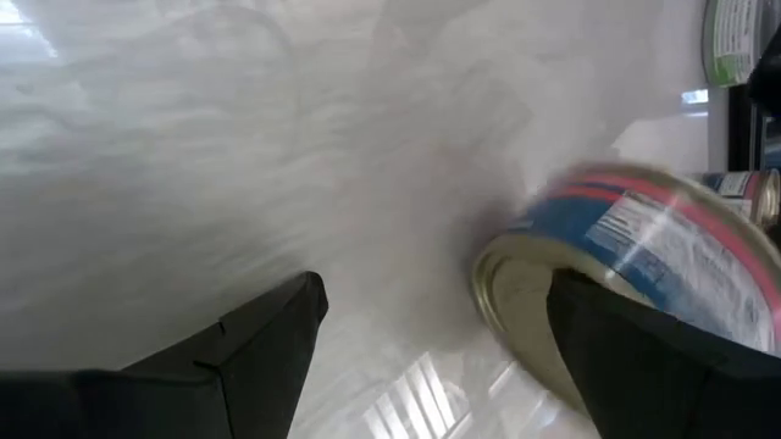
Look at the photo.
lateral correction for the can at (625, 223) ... Right
